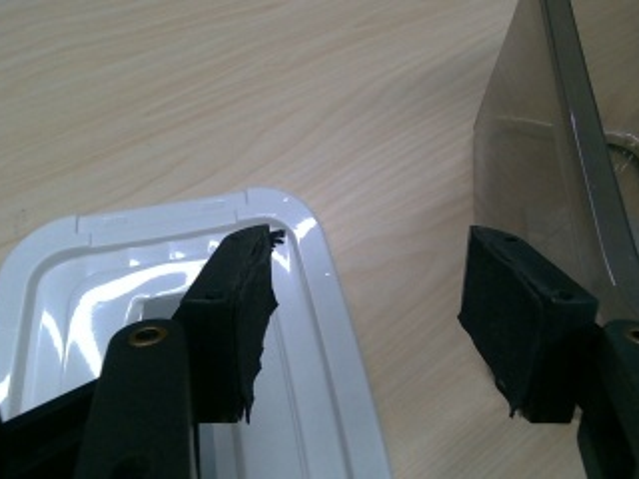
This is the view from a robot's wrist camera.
Operator: distance from camera to the point at (522,314)? Reply in plain English.
Robot: The picture puts the point at (522,314) at a depth of 77 mm.
Operator: Work out how far the point at (208,300) is from the camera's viewpoint. Reply in plain English.
Robot: The point at (208,300) is at a depth of 75 mm.
Operator: Tell me the distance from the viewpoint to the point at (326,384). Reply in plain English.
Robot: In this image, the depth of the point at (326,384) is roughly 201 mm.
Operator: The point at (312,360): more than 100 mm from the lens or not?
Robot: yes
Operator: Which is farther from the spot the photo was taken from, the point at (216,74) or the point at (106,330)? Reply in plain English.
Robot: When the point at (216,74) and the point at (106,330) are compared by camera distance, the farther is the point at (216,74).
Operator: what is distance between the point at (26,398) and the point at (326,384)
Reply in plain English.
Robot: From the point at (26,398) to the point at (326,384) it is 134 mm.
